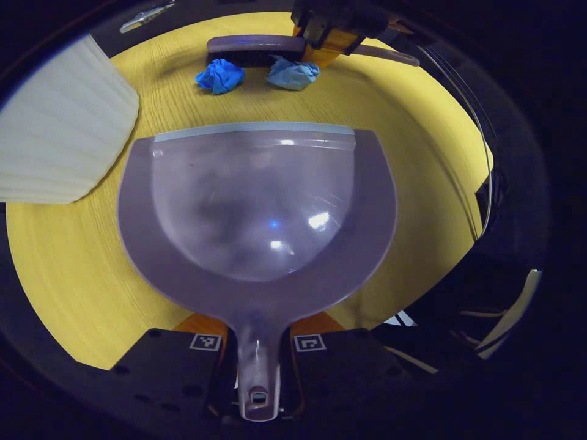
**Question:** Is point [415, 197] more in the foreground than point [316, 159]?
**Answer:** No.

**Question:** Who's farther from the camera here, the translucent lilac plastic dustpan at [258, 214] or point [400, 230]?
**Answer:** Point [400, 230].

**Question:** Compute the depth of point [232, 201] in camera coordinates. Report lengths in inches. Roughly is fine.
**Answer:** 6 inches.

**Question:** Any idea how far the translucent lilac plastic dustpan at [258, 214] is from point [322, 93]? Report lengths in inches. Roughly is fine.
**Answer:** 7 inches.

